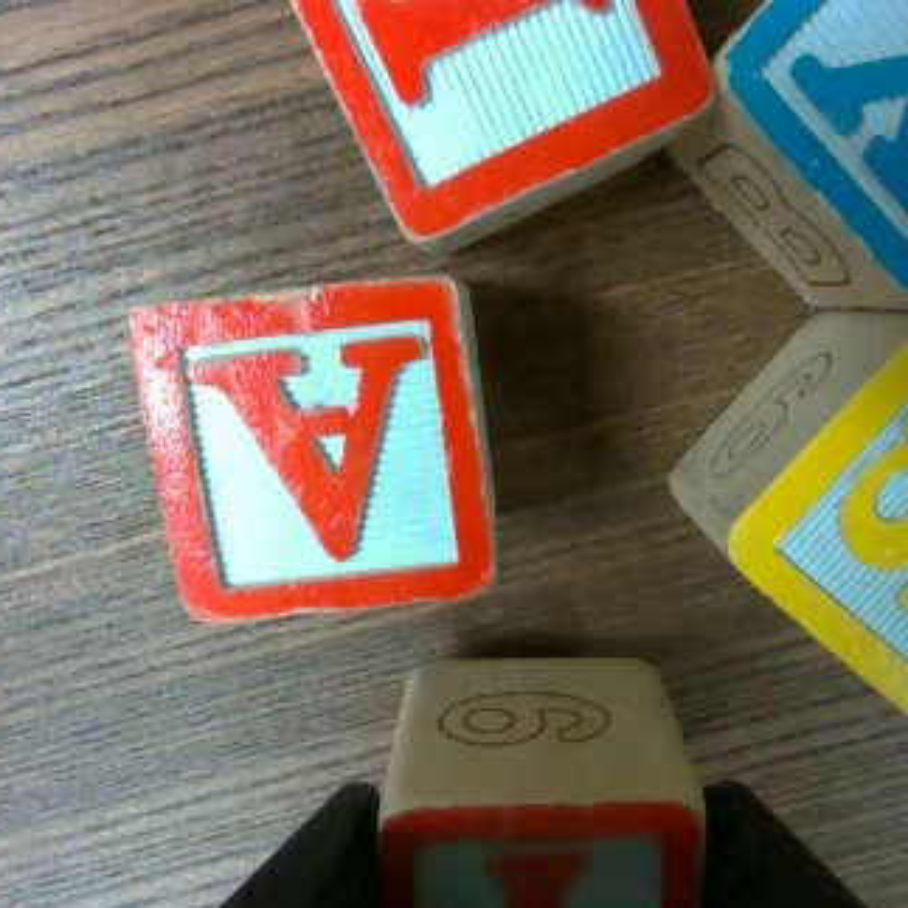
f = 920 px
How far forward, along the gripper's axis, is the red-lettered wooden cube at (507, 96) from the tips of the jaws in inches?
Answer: Approximately 0.5 inches
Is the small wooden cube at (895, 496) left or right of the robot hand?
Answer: Right
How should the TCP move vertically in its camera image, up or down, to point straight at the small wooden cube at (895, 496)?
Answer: Up
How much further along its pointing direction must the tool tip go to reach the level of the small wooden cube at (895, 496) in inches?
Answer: Approximately 0.3 inches
